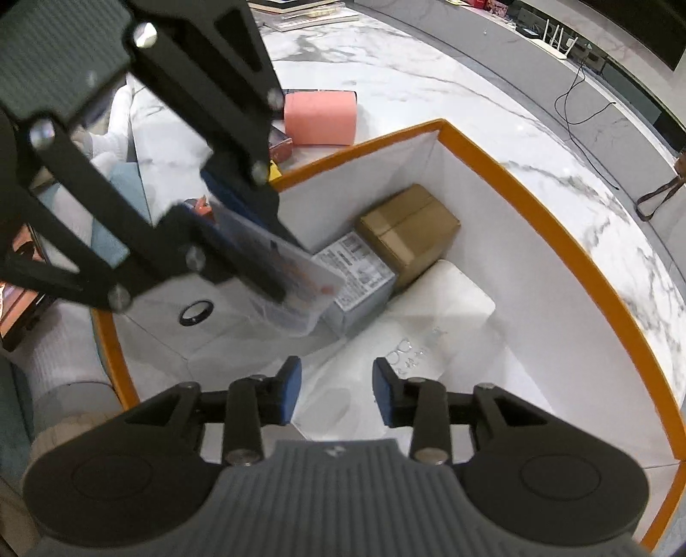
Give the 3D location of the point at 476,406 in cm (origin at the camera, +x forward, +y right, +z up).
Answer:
(8.2, 4.0, -3.4)

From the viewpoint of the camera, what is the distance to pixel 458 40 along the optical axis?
135.9cm

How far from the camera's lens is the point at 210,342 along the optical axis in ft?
0.71

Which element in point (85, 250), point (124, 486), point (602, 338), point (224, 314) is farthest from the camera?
point (224, 314)

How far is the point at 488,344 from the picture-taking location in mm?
225

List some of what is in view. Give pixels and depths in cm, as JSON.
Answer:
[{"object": "pink block", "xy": [320, 117], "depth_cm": 27.4}, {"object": "brown cardboard parcel", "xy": [409, 233], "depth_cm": 19.6}, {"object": "flat white package", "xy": [454, 295], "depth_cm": 21.1}, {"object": "grey printed carton", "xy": [358, 279], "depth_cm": 19.2}]

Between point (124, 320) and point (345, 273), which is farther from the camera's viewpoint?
point (345, 273)

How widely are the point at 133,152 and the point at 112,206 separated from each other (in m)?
0.36

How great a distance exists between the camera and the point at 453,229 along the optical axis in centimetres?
20.4

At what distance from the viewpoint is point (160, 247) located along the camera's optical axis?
0.09 metres

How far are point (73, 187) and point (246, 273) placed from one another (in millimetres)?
70

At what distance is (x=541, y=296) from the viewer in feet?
0.57

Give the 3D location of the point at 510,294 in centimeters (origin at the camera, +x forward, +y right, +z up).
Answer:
(19.6, 11.7, -0.4)

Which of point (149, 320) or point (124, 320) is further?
point (149, 320)

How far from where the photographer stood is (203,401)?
86 millimetres

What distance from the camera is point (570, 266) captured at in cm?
14.4

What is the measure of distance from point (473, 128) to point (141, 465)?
0.45 m

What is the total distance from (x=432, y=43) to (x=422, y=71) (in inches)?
60.97
